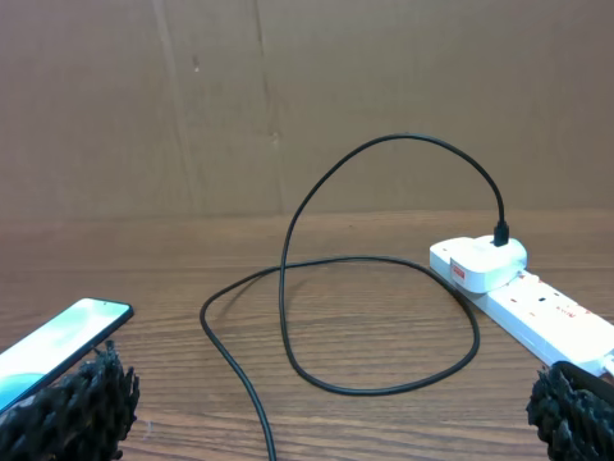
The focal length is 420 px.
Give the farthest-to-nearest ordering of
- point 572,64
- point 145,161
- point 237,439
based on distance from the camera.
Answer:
point 145,161
point 572,64
point 237,439

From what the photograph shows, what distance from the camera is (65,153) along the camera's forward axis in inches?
27.36

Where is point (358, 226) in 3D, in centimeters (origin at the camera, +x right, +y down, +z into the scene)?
(7.5, -0.6, 58.9)

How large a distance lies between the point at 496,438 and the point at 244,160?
499 millimetres

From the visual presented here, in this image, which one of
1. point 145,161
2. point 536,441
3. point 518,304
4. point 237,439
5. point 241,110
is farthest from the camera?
point 145,161

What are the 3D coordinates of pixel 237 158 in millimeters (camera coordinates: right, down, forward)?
(-104, -110, 642)

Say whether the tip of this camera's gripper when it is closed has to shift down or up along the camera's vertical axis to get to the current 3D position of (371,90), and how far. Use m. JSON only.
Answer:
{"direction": "up", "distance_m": 0.227}

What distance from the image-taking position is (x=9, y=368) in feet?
1.287

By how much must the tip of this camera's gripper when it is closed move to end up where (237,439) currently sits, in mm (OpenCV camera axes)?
(-57, 114, 205)

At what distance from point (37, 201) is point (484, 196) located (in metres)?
0.734

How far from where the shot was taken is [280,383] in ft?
1.120

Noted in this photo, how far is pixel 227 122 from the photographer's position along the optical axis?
0.622 metres

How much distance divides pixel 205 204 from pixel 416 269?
37.1 cm

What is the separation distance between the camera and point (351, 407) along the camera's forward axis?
310 mm

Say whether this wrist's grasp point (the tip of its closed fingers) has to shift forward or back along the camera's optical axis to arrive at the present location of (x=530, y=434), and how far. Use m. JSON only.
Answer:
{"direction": "forward", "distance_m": 0.173}

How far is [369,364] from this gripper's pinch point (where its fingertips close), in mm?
267

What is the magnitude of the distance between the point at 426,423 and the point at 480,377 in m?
0.063

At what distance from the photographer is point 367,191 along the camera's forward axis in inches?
24.56

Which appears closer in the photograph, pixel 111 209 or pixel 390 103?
pixel 390 103

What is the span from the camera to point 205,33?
0.575 metres

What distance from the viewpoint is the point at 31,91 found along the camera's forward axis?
2.168ft

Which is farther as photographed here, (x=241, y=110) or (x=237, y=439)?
(x=241, y=110)

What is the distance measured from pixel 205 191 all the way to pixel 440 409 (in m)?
0.498

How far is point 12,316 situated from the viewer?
1.591 ft

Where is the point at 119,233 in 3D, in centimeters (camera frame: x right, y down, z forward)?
(-28.5, 0.5, 66.2)

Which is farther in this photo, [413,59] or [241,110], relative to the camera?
[241,110]

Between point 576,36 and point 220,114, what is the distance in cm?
48.6
